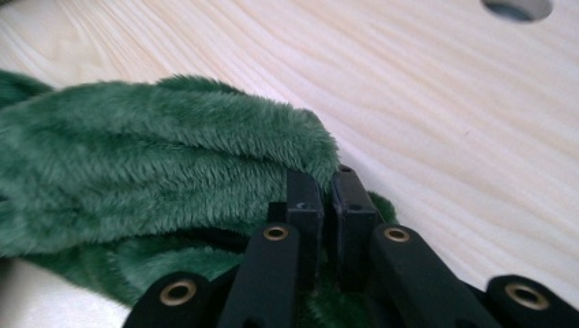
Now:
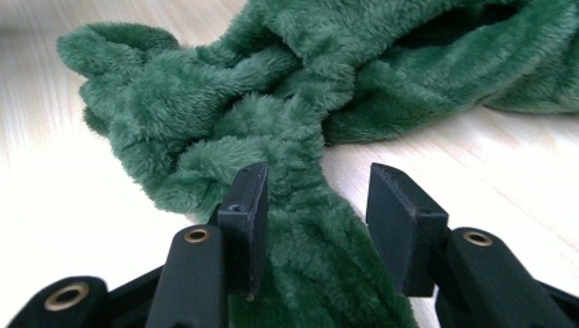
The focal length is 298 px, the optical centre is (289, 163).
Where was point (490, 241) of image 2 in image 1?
on the gripper
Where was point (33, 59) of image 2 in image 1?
out of view
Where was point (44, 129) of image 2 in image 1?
out of view
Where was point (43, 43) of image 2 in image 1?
out of view
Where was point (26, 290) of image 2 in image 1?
out of view
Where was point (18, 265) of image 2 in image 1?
out of view
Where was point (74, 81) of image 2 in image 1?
out of view
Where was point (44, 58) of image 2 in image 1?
out of view
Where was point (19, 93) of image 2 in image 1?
out of view
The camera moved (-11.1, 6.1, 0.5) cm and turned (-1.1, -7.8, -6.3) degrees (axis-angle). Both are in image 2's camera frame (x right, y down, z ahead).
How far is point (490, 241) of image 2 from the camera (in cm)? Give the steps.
Same point in image 1: it moves with the camera, so can't triangulate
Depth ~ 6.3 cm
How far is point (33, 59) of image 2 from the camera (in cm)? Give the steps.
Same point in image 1: out of view, so can't triangulate
Depth ~ 22.0 cm
